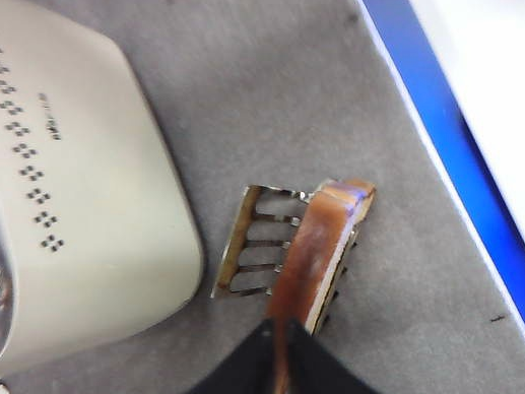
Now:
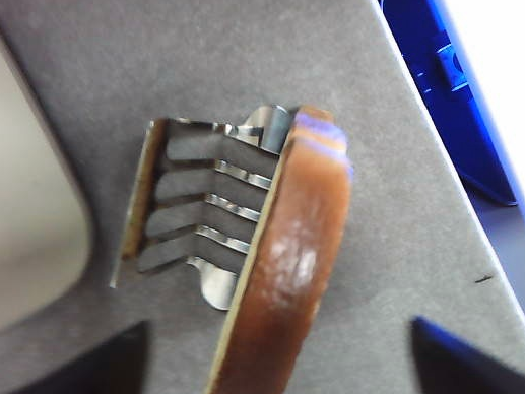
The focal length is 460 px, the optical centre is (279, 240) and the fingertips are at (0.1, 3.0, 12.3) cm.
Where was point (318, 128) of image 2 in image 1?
[341, 188]
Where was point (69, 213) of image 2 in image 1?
[189, 250]
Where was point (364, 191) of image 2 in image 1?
[400, 243]
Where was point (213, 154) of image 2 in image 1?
[290, 213]
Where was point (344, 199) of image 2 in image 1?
[344, 227]
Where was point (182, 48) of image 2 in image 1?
[276, 141]
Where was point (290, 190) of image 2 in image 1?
[308, 218]
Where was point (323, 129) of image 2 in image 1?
[347, 189]
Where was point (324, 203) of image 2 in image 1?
[330, 228]
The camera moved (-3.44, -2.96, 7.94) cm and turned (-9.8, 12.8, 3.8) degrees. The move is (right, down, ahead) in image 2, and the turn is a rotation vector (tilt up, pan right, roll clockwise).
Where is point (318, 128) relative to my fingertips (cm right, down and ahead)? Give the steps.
Same point in image 1: (341, 188)
Lens distortion: small
Without the rotation = (341, 188) rotated by (9.8, -12.8, -3.8) degrees = (232, 105)
Parallax in x = 232 − 318 = -86 px
Pixels from centre = 232 − 279 = -47 px
Depth = (focal length × move right − pixels from centre × move ahead) ÷ parallax = (460 × (-3.44) − (-47) × 7.94) ÷ (-86) = (-1582.4 − (-373.18)) ÷ (-86) = -1209.22 ÷ (-86) = 14.1 cm
Right of the camera = (x − centre x) × depth ÷ focal length = (318 − 279) × 14.1 ÷ 460 = 1.2 cm
Down from the camera = (y − centre y) × depth ÷ focal length = (128 − 240) × 14.1 ÷ 460 = -3.4 cm
From the fingertips = (right, down, depth) − fingertips = (1.2, -3.4, 14.1) − (0.1, 3.0, 12.3) = (1.1, -6.4, 1.8) cm
Between the fingers? no
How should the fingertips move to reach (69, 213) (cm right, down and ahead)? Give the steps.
Same point in image 1: (189, 250)
Lens distortion: small
Without the rotation = (189, 250) rotated by (9.8, -12.8, -3.8) degrees = (72, 178)
Parallax in y = 178 − 213 = -35 px
Pixels from centre = 178 − 240 = -62 px
Depth = (focal length × move down − pixels from centre × move ahead) ÷ parallax = (460 × (-2.96) − (-62) × 7.94) ÷ (-35) = (-1361.6 − (-492.28)) ÷ (-35) = -869.32 ÷ (-35) = 24.8 cm
Right of the camera = (x − centre x) × depth ÷ focal length = (69 − 279) × 24.8 ÷ 460 = -11.3 cm
Down from the camera = (y − centre y) × depth ÷ focal length = (213 − 240) × 24.8 ÷ 460 = -1.5 cm
From the fingertips = (right, down, depth) − fingertips = (-11.3, -1.5, 24.8) − (0.1, 3.0, 12.3) = (-11.4, -4.5, 12.5) cm
Between the fingers? no
